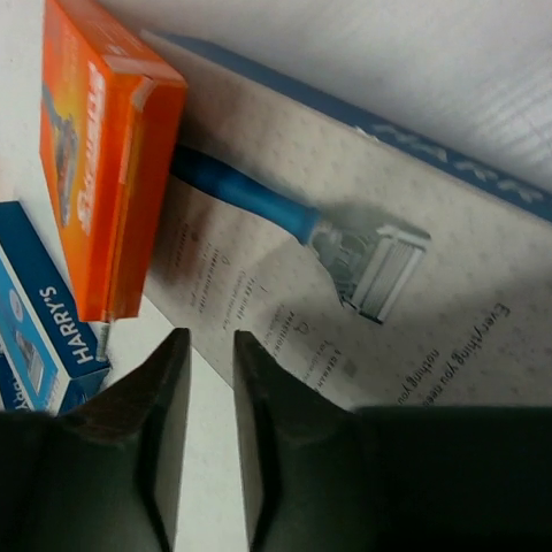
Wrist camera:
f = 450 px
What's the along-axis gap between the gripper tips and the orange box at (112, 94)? 4.5 cm.
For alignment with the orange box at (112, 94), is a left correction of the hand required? Yep.
